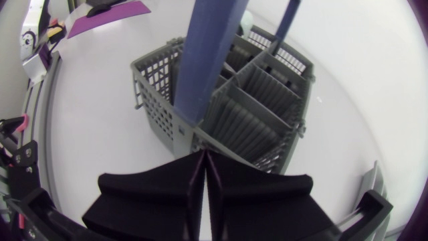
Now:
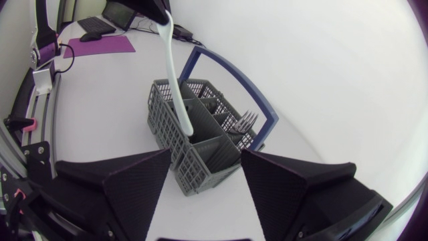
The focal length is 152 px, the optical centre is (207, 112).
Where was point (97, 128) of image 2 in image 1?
[96, 110]
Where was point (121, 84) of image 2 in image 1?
[131, 48]
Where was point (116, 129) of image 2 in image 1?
[119, 106]
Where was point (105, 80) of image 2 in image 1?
[112, 48]
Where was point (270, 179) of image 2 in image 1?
on the gripper
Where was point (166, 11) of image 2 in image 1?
out of view
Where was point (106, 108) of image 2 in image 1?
[110, 80]
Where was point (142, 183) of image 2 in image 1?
on the gripper
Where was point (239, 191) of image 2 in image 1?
hidden
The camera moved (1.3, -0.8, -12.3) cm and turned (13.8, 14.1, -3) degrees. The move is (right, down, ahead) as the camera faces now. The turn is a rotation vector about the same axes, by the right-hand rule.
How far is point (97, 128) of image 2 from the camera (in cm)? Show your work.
In image 1: (96, 110)
Lens distortion: too large to triangulate
Estimated depth: about 27.7 cm
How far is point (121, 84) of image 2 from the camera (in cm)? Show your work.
In image 1: (131, 48)
Lens distortion: too large to triangulate
Estimated depth: about 41.4 cm
